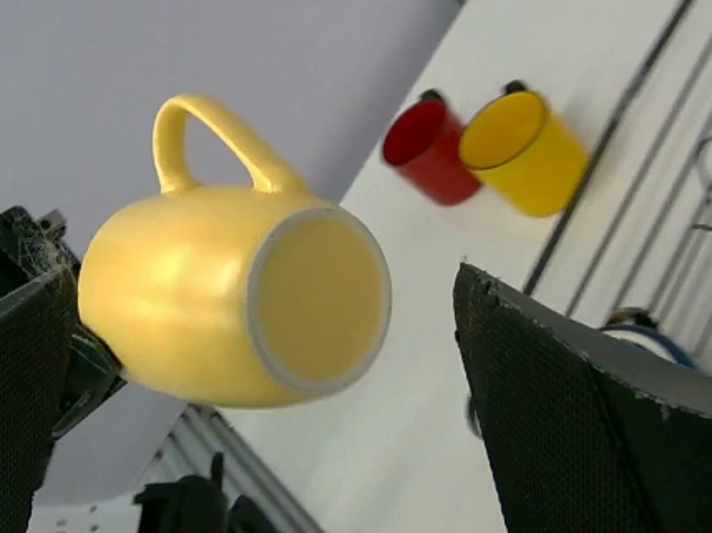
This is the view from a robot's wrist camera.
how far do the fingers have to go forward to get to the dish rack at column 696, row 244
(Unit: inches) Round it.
7 inches
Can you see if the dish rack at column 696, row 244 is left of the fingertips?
no
